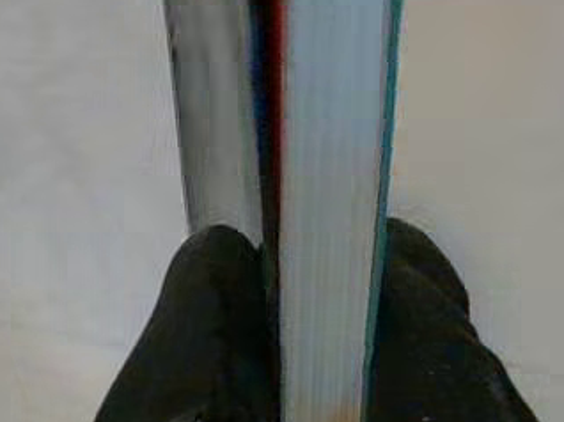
Q1. is the surface at (x=274, y=341) further away than 17 cm from cam
A1. no

Q2. I need to know if the surface at (x=428, y=288) is closer than 6 cm to the camera.
A2. no

Q3. How far would I have to move to get from the surface at (x=435, y=284) to the surface at (x=22, y=341) in a straight line?
A3. 25.6 cm

Q4. Quick check: how far is the surface at (x=556, y=112) from the surface at (x=274, y=341)?
A4. 32.4 cm

Q5. Give me the depth of the surface at (x=22, y=341).
A5. 29.6 cm

